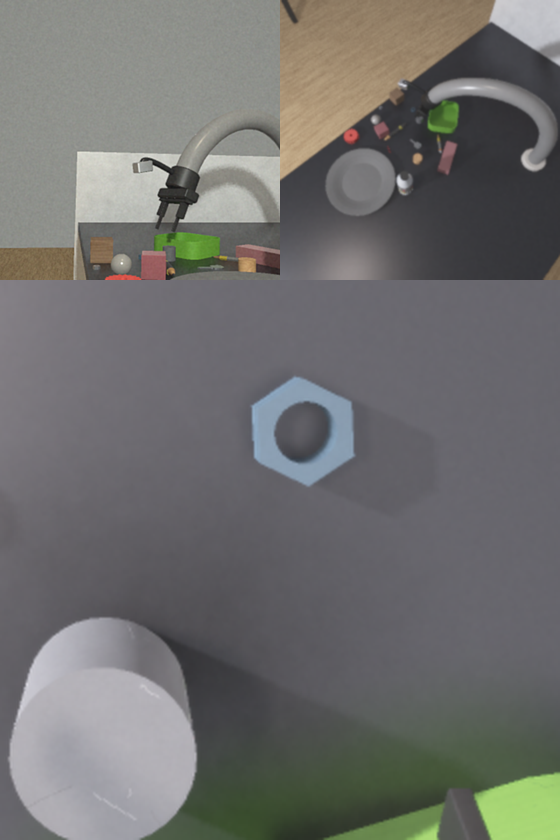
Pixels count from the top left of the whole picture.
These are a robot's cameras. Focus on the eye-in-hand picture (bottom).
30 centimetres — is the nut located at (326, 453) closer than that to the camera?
Yes
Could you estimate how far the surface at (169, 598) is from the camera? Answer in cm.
19.7 centimetres
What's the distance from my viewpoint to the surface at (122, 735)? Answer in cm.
17.0 centimetres
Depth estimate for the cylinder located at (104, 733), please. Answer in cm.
17.0 centimetres
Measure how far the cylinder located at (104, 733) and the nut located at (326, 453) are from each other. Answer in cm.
6.1 centimetres
